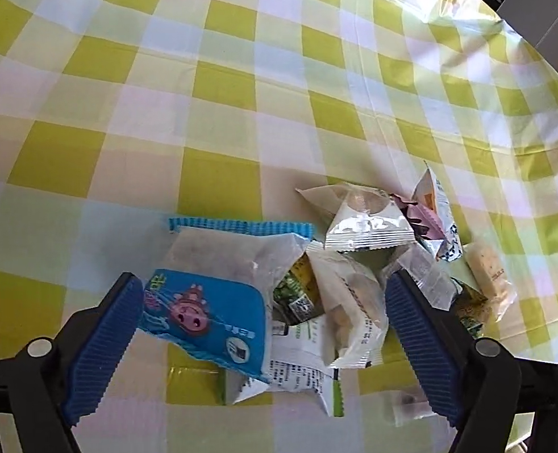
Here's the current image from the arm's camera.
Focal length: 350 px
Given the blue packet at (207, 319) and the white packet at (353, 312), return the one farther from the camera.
The white packet, I'd say.

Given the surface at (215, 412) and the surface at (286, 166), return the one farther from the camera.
The surface at (286, 166), I'd say.

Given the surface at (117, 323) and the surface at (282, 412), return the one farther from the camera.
The surface at (282, 412), I'd say.

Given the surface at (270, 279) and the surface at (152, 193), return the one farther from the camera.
The surface at (152, 193), I'd say.

